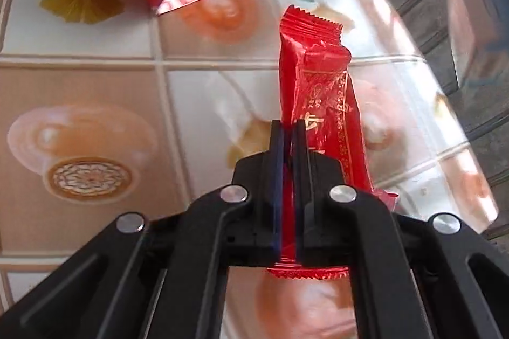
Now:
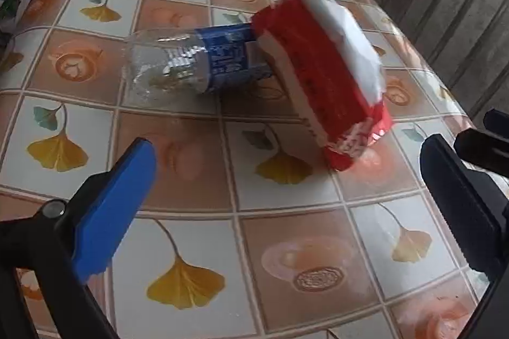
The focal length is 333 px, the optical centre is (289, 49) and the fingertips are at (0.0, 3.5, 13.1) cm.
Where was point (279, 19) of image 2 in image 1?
out of view
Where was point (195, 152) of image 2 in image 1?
out of view
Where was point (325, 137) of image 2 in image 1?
out of view
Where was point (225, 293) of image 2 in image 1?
out of view
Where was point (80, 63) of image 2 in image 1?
out of view
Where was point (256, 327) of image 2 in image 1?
out of view
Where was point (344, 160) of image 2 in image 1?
out of view
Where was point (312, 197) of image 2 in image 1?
[110, 46]
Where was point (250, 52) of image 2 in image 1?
out of view
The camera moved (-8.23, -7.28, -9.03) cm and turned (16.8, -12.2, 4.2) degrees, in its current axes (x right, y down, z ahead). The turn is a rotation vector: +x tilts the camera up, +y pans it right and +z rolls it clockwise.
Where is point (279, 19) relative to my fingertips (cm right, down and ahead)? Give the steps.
Match in image 1: out of view, so can't triangulate
Depth ≈ 26.5 cm
Right of the camera = (x - centre x) · depth / focal length = (279 - 289) · 26.5 / 333 = -0.8 cm
Down from the camera = (y - centre y) · depth / focal length = (19 - 49) · 26.5 / 333 = -2.4 cm
From the fingertips = (right, down, depth) - fingertips = (-0.8, -2.4, 26.5) - (0.0, 3.5, 13.1) = (-0.8, -5.9, 13.4) cm
Between the fingers? no
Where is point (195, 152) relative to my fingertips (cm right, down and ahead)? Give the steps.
Match in image 1: out of view, so can't triangulate
Depth ≈ 26.6 cm
Right of the camera ≈ -8.0 cm
Down from the camera ≈ 8.8 cm
From the fingertips = (right, down, depth) - fingertips = (-8.0, 8.8, 26.6) - (0.0, 3.5, 13.1) = (-8.0, 5.3, 13.5) cm
Between the fingers? no
